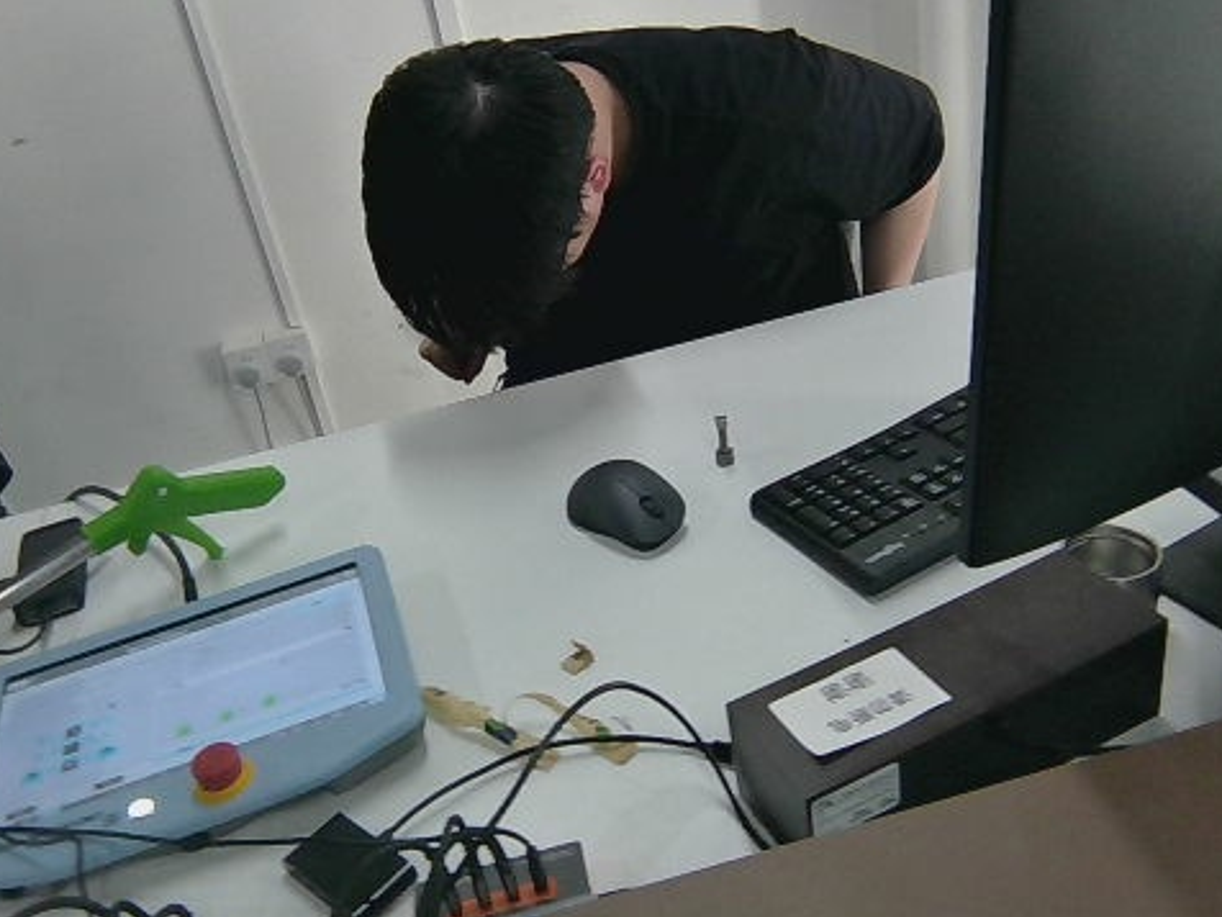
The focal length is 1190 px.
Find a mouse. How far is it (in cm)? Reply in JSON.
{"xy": [622, 502], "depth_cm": 89.4}
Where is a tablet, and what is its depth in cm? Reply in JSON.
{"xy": [178, 725], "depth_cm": 76.9}
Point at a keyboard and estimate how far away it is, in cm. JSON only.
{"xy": [874, 509], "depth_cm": 84.5}
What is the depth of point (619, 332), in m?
1.209
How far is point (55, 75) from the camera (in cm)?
206.2
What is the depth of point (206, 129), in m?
2.154
